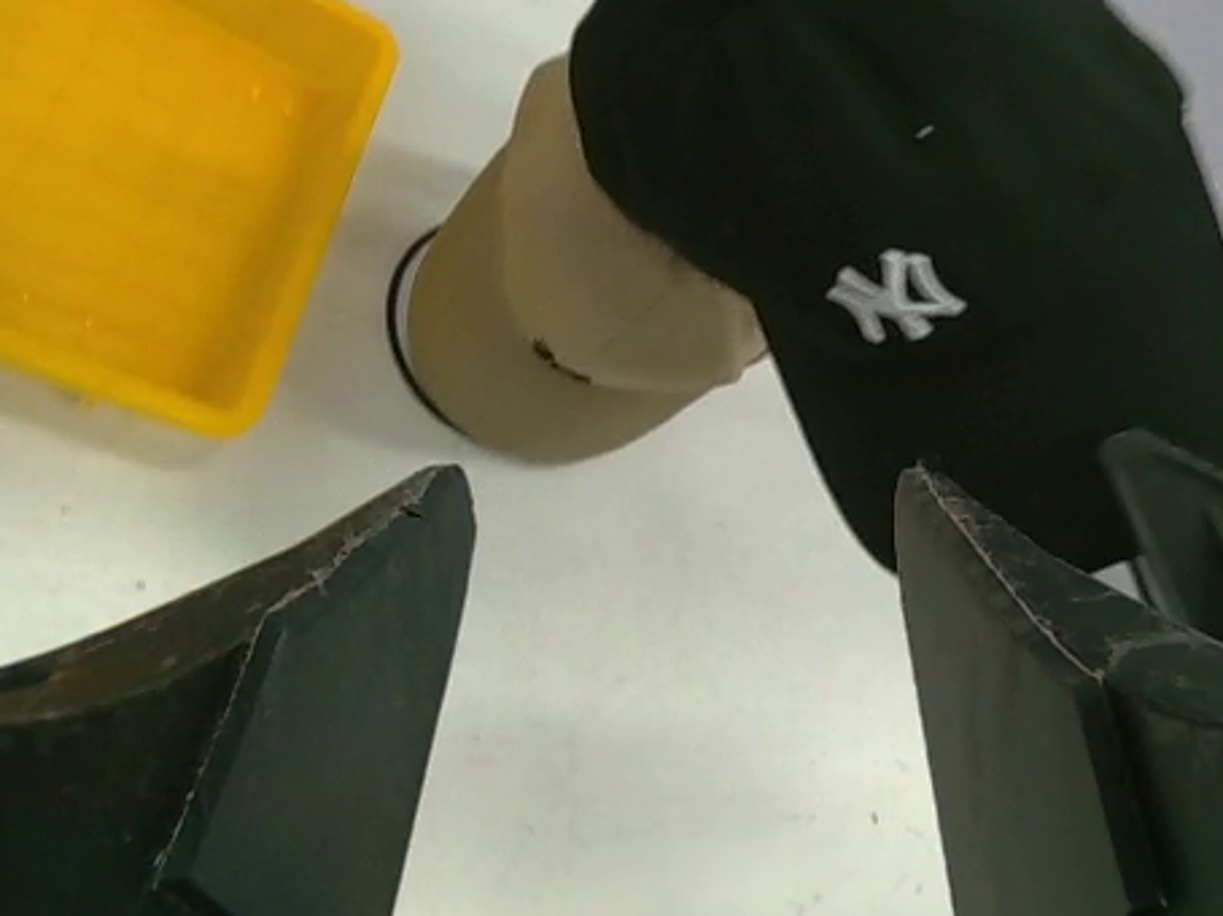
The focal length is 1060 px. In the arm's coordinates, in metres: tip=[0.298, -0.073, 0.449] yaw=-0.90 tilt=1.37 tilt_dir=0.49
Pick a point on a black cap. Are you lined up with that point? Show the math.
Black cap: at (849, 87)
Going straight down, the gripper lands at: (54, 719)
Offset right in the picture ≈ 0.096 m
Offset up in the picture ≈ 0.152 m
Picture right, in the arm's axes = (cos(yaw), sin(yaw)) = (cos(-0.90), sin(-0.90)) = (0.622, -0.783)
Picture up, in the arm's axes = (-sin(yaw), cos(yaw)) = (0.783, 0.622)
Move = offset right × picture right + offset up × picture up = 0.096 × (0.622, -0.783) + 0.152 × (0.783, 0.622) = (0.179, 0.019) m
Goal = tip + move = (0.298, -0.073) + (0.179, 0.019) = (0.477, -0.054) m
Distance to move = √(0.179² + 0.019²) = 0.180 m
Lined up (within 0.02 m)? 0.180 ≥ 0.02, so no
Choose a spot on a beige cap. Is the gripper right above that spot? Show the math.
Beige cap: at (556, 330)
Going straight down, the gripper lands at: (54, 719)
Offset right in the picture ≈ 0.140 m
Offset up in the picture ≈ 0.172 m
Picture right, in the arm's axes = (cos(yaw), sin(yaw)) = (cos(-0.90), sin(-0.90)) = (0.622, -0.783)
Picture up, in the arm's axes = (-sin(yaw), cos(yaw)) = (0.783, 0.622)
Move = offset right × picture right + offset up × picture up = 0.140 × (0.622, -0.783) + 0.172 × (0.783, 0.622) = (0.222, -0.003) m
Goal = tip + move = (0.298, -0.073) + (0.222, -0.003) = (0.520, -0.076) m
Distance to move = √(0.222² + (-0.003)²) = 0.222 m
Lined up (within 0.02 m)? 0.222 ≥ 0.02, so no
